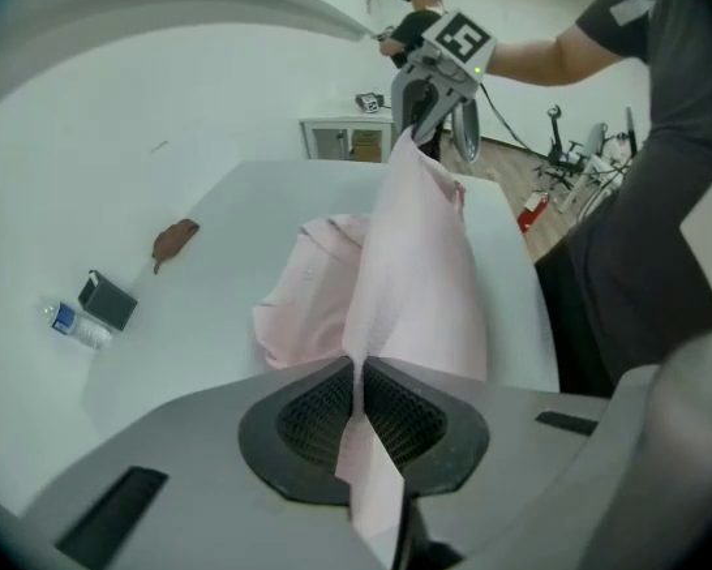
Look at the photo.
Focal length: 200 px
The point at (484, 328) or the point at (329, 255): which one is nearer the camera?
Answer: point at (484, 328)
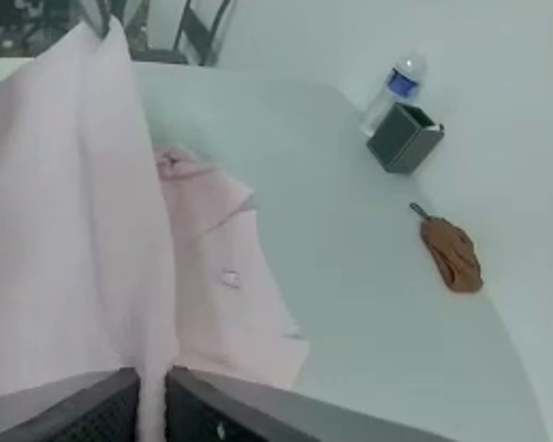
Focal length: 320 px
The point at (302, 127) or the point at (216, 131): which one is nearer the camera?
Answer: point at (216, 131)
